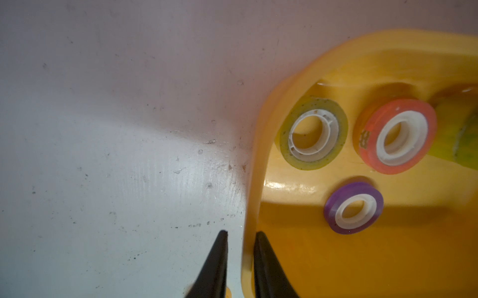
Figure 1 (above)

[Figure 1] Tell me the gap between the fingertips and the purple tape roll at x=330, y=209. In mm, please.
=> 106 millimeters
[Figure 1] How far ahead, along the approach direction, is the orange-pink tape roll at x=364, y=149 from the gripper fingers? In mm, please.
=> 51 millimeters
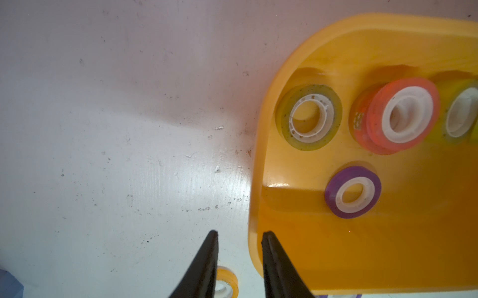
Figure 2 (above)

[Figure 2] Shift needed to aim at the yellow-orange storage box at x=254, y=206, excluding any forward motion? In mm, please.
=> 9 millimeters right; 16 millimeters up
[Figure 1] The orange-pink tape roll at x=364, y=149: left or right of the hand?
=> right
